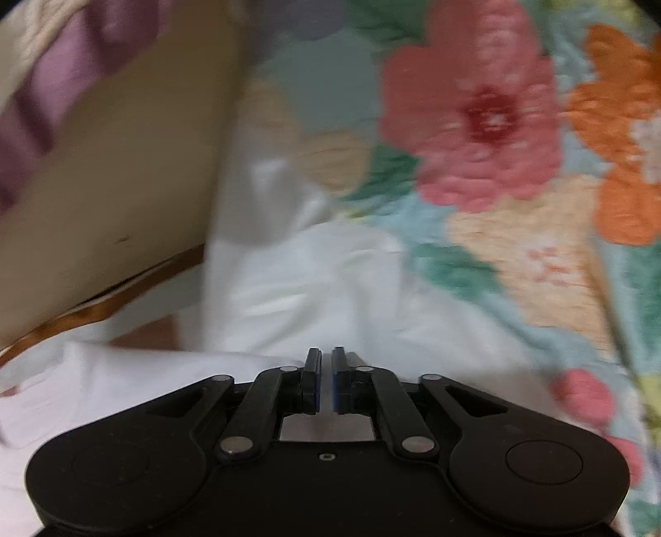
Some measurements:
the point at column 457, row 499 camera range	4 centimeters
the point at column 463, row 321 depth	16 centimeters
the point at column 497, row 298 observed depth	16 centimeters
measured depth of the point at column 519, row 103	15 centimeters
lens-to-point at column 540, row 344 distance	14 centimeters
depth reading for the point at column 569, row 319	16 centimeters
